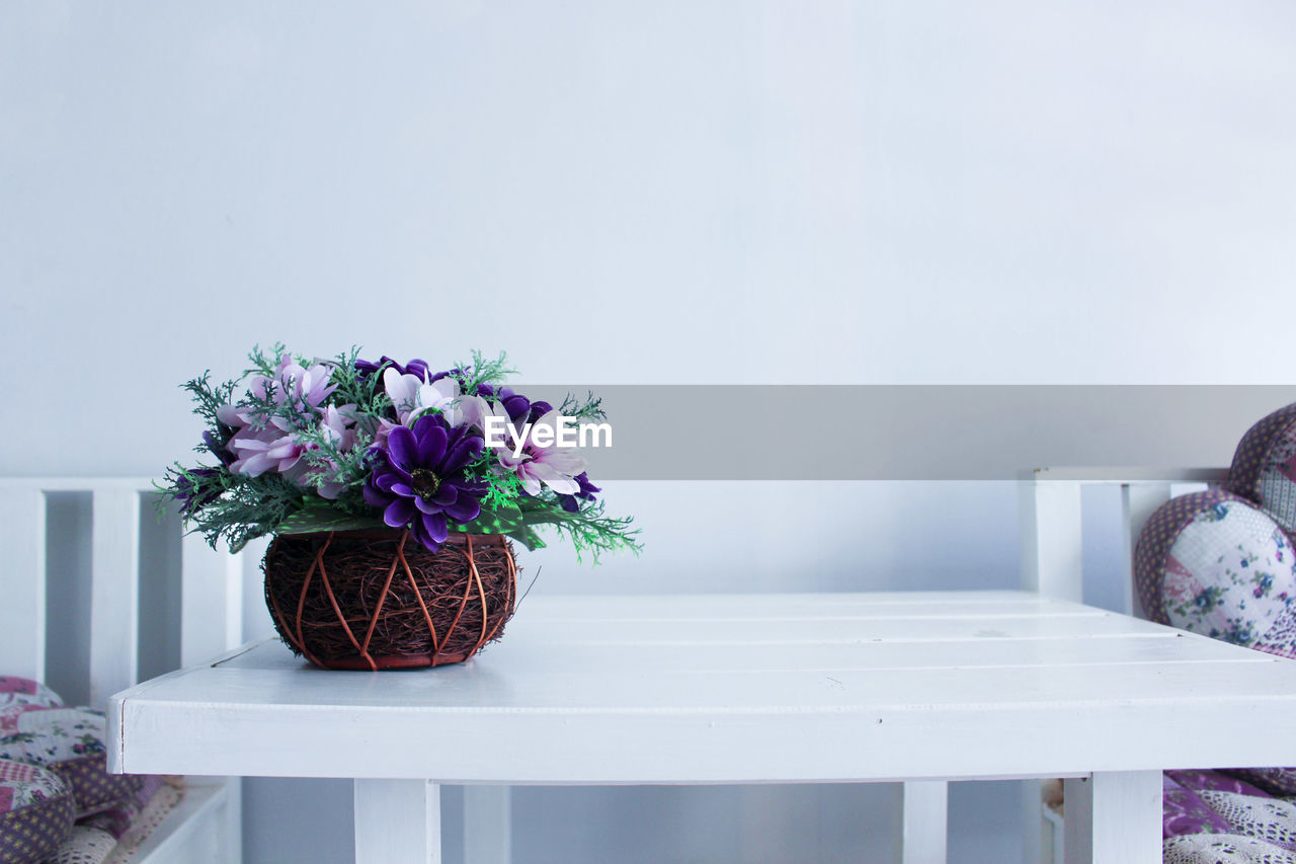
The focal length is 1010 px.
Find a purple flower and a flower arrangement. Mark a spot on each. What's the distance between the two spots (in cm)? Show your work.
Purple flower: at (426, 479), depth ≈ 63.7 cm
Flower arrangement: at (384, 454), depth ≈ 63.7 cm
Difference across the image ≈ 3.1 cm
Depth difference = 63.7 - 63.7 = 0.0 cm
Total distance = sqrt(difference across the image^2 + depth difference^2) = sqrt(3.1^2 + 0.0^2) = 3.1 cm
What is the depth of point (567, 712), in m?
0.603
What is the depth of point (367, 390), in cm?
66.8
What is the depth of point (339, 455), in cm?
63.1
